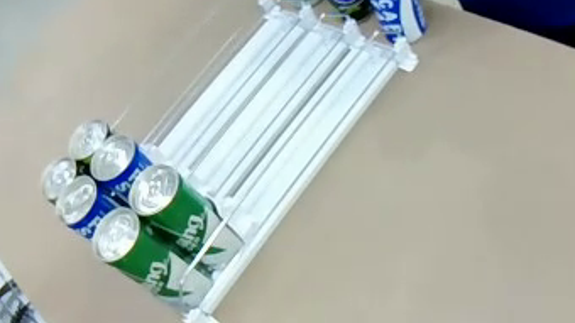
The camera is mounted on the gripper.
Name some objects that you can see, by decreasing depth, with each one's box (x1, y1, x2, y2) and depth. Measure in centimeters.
- blue soda can: [90, 134, 151, 205], 54.9 cm
- blue soda can: [56, 174, 118, 238], 53.7 cm
- green soda can: [129, 164, 244, 267], 51.5 cm
- green soda can: [91, 208, 213, 308], 50.2 cm

